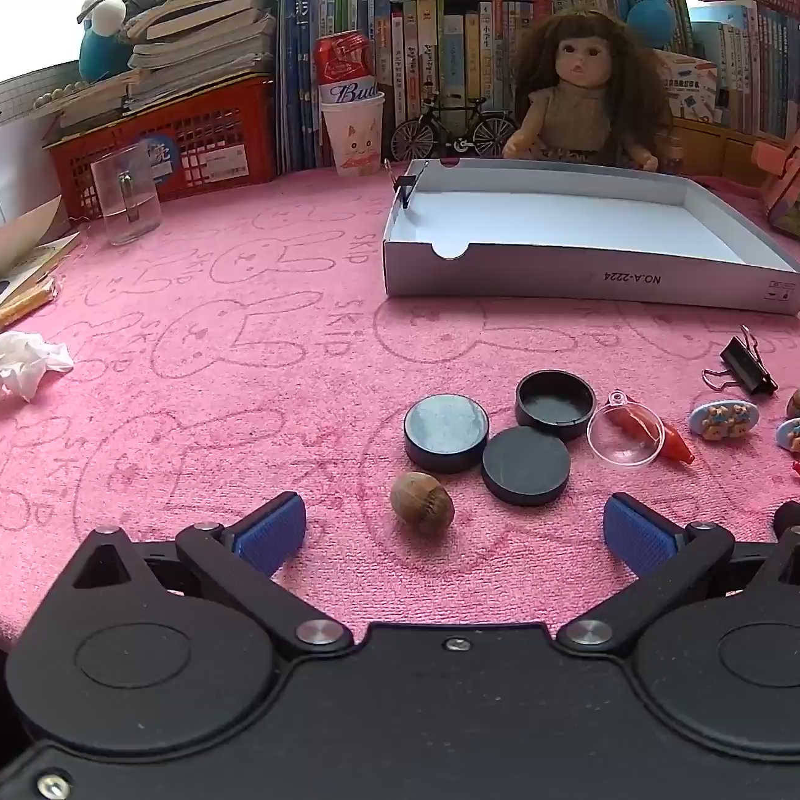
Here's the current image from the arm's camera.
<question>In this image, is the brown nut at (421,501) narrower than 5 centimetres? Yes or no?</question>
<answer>yes</answer>
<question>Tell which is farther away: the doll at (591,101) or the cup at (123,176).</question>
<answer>the doll</answer>
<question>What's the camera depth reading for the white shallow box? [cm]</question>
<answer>about 36.0 centimetres</answer>
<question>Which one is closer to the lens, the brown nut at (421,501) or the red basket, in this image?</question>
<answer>the brown nut</answer>
